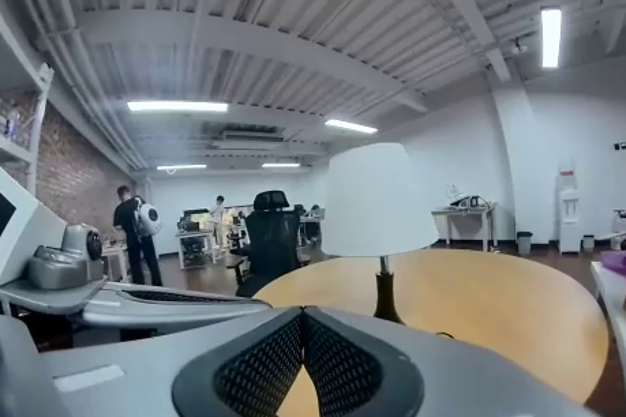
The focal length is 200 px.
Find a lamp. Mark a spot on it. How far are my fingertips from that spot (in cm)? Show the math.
Where the fingertips would meet: at (290, 300), depth ≈ 10.7 cm
Lamp: at (381, 218), depth ≈ 28.9 cm
Forward = object depth - fingertip depth = 28.9 - 10.7 = 18.2 cm
Right of the fingertips ≈ 12.1 cm
Down from the fingertips ≈ -3.1 cm
Total distance = sqrt(forward^2 + right^2 + down^2) = sqrt(18.2^2 + 12.1^2 + (-3.1)^2) = 22.1 cm
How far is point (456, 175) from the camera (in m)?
3.337
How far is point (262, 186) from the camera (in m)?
5.467
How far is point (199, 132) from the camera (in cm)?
413.9
